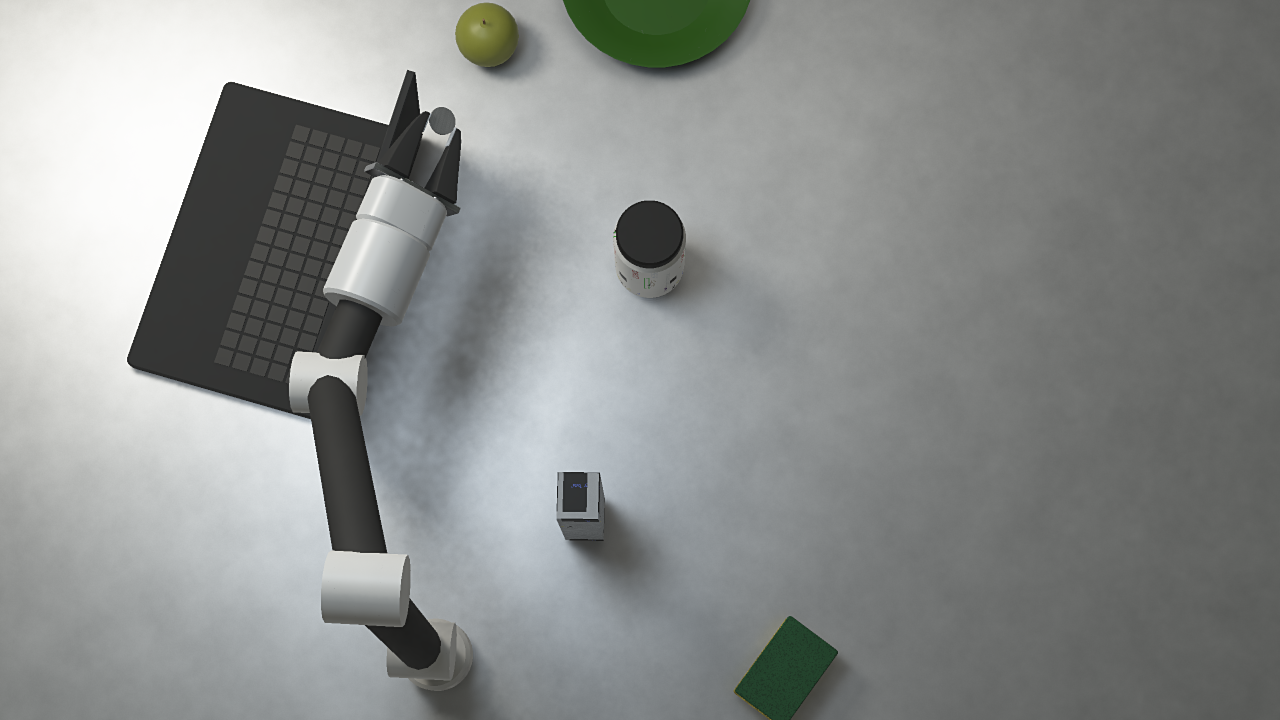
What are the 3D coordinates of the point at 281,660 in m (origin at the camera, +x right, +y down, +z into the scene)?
(-0.353, 0.296, 1.768)

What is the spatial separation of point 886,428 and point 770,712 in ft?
1.018

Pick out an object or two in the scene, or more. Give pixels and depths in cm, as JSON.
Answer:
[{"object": "jar", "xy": [649, 248], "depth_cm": 172.0}, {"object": "laptop", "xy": [260, 241], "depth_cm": 184.2}]

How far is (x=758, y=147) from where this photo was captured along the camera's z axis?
6.145 feet

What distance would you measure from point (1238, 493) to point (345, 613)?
3.141 ft

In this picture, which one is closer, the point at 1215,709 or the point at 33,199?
the point at 1215,709

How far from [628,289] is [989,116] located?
42.2cm

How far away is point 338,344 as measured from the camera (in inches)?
59.57

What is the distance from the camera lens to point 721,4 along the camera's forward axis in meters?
1.895

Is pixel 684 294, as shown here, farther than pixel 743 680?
Yes

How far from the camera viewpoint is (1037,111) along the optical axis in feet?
6.165

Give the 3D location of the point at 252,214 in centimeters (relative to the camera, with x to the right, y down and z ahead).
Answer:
(-39.9, -15.0, 184.9)

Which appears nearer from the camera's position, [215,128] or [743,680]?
[743,680]

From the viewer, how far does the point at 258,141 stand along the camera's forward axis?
186.5 centimetres

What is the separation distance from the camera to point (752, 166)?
1.869 metres

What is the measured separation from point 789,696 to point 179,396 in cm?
68.3

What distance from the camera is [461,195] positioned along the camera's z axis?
1864 millimetres

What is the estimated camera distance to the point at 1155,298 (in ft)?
6.029
